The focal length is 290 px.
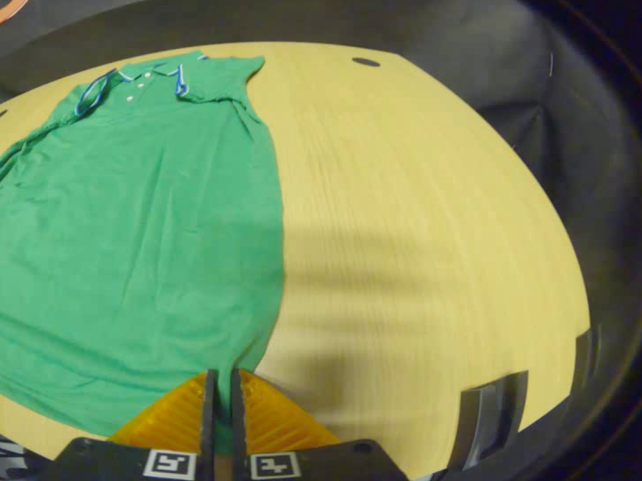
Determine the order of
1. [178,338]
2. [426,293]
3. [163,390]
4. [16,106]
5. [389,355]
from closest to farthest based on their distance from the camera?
[163,390] < [178,338] < [389,355] < [426,293] < [16,106]

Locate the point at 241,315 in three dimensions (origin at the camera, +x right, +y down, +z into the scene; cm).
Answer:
(-4.5, 5.0, 15.7)

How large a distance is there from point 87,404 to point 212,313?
108 mm

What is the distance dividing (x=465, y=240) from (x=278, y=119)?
22.6cm

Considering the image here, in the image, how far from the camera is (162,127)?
24.5 cm

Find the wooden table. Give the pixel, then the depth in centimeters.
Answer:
[421,239], 21.7 centimeters

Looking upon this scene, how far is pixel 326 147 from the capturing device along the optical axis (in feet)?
0.852

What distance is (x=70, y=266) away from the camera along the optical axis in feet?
0.476

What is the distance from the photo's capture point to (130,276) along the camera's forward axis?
0.154 m

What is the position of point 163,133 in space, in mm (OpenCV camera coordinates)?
(-150, -129, 240)

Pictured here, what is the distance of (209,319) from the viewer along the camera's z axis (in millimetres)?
152

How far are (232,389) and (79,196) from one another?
221 mm

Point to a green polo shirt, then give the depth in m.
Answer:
(128, 239), 0.169 m

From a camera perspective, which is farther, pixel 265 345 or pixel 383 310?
pixel 383 310

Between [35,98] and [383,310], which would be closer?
[383,310]

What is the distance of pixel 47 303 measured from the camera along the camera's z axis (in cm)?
12.4

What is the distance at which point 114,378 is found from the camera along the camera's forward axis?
114 mm

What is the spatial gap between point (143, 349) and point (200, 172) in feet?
0.532

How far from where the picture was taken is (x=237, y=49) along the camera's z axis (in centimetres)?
43.6
